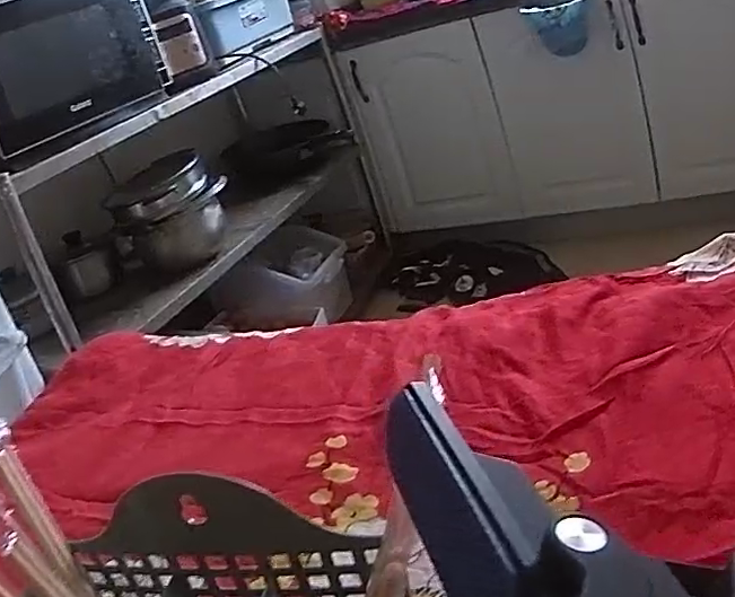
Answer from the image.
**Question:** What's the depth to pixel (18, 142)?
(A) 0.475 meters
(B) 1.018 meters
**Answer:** (B) 1.018 meters

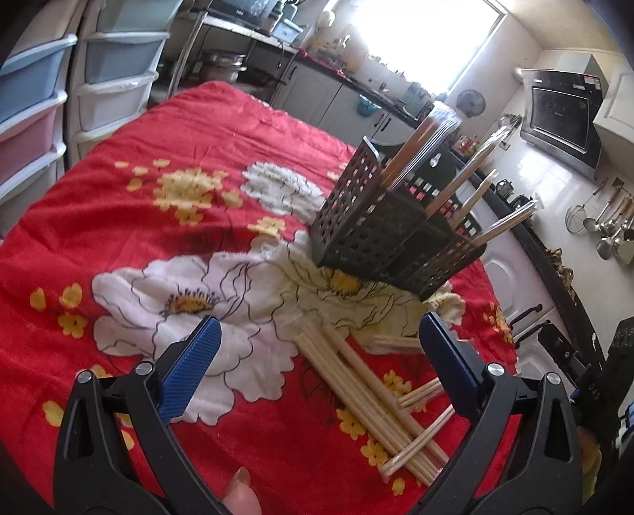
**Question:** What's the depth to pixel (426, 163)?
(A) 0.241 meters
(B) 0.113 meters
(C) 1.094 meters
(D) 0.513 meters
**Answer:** (A) 0.241 meters

